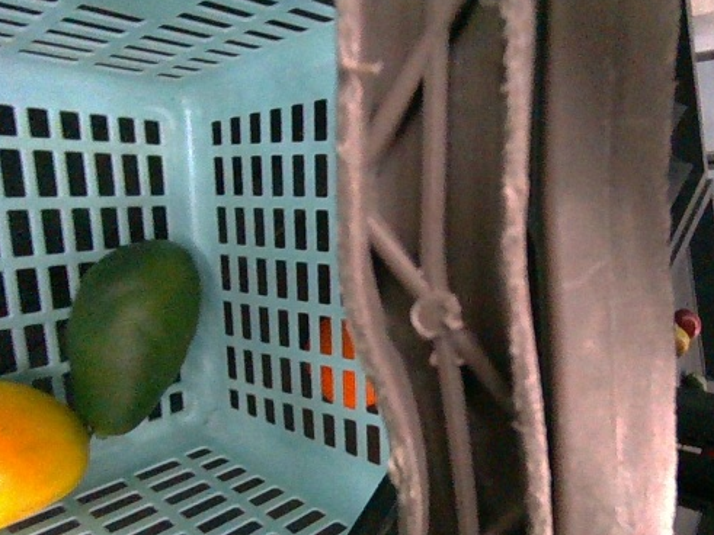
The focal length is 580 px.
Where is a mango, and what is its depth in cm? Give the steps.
Location: (15, 451)
Opposite edges: (30, 387), (30, 516)
Apparent size = 516 - 387 = 129 px
Physical size: about 5.5 cm
Depth = focal length * physical size / apparent size = 580 * 5.5 / 129 = 24.7 cm
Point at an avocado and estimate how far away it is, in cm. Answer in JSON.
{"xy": [128, 335], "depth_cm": 27.5}
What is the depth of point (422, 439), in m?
0.079
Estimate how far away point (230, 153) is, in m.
0.314
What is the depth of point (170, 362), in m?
0.294
